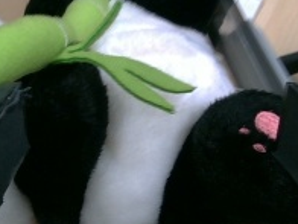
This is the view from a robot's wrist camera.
Depth ordering question: the point at [244, 5] in front of the point at [266, 168] relative to the camera? True or false?
false
distance from camera to the point at [294, 21]?
It's 38.8 cm away.
Please tell me the depth of the point at [289, 7] as seen from the camera.
40.0 cm, roughly.
